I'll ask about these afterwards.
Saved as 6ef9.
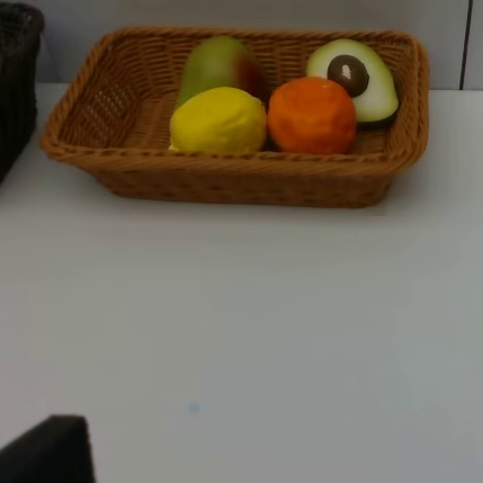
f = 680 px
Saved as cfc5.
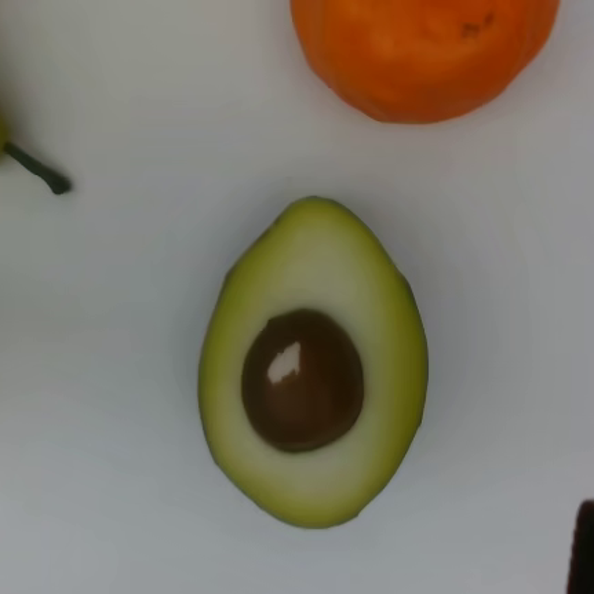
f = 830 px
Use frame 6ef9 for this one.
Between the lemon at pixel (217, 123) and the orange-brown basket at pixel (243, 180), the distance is 4.8 cm.
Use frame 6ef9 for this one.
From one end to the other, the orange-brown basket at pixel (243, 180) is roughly 29.7 cm.
